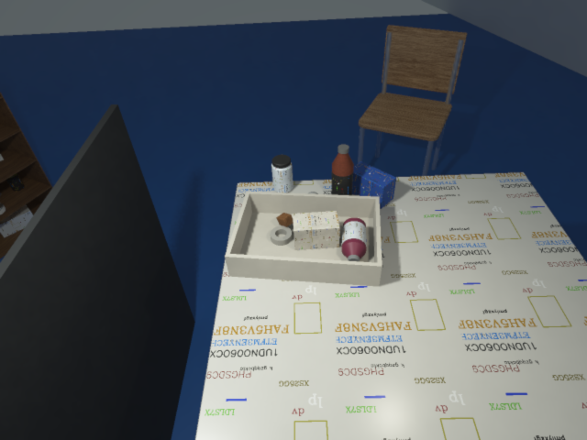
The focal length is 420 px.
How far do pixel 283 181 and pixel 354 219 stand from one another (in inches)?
11.06

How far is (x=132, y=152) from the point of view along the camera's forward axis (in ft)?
4.223

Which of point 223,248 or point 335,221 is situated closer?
point 335,221

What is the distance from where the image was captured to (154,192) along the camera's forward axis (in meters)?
2.675

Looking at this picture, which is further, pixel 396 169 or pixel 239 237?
pixel 396 169

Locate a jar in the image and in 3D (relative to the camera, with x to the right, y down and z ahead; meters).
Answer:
[282,173], at (-0.035, -0.140, 1.263)

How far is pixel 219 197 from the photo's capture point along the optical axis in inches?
102.42

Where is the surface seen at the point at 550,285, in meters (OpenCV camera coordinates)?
(0.621, 0.158, 1.006)

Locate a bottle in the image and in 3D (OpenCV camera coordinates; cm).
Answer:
[354,239], at (15.5, 5.0, 105.9)

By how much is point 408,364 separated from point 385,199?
51.3 cm

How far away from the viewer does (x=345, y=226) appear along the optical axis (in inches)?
43.82

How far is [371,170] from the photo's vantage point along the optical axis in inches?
49.29

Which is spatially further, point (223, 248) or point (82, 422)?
point (223, 248)

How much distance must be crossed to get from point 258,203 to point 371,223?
0.333 m

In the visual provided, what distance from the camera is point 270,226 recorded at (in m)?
1.203

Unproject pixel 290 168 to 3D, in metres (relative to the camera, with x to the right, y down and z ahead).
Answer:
(-0.010, -0.158, 1.267)

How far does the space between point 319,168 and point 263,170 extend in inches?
14.76

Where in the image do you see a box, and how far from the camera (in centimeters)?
[315,230], 108.2 centimeters

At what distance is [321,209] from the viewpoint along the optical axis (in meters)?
1.212

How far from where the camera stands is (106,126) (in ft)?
3.691
